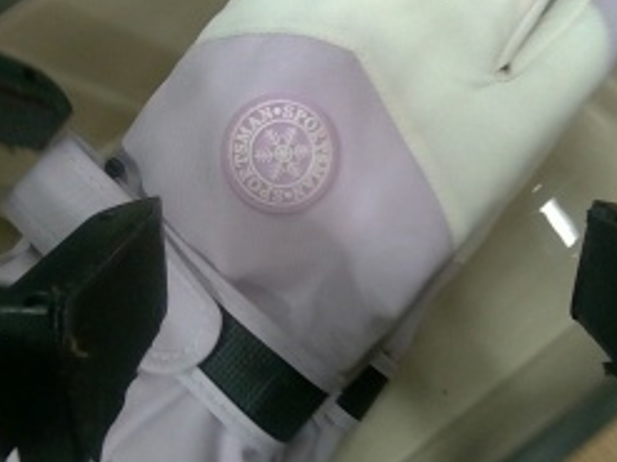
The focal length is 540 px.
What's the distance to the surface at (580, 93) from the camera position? 14.2 cm
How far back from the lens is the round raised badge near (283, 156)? 13.8 cm
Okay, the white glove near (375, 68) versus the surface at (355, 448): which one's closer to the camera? The white glove near (375, 68)
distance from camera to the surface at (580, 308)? 9.6 cm
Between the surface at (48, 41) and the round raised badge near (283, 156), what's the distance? 10.6 cm
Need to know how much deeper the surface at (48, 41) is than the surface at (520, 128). 4.7 cm
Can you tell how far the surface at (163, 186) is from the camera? 14.3 cm
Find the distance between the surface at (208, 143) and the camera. 14.0 cm
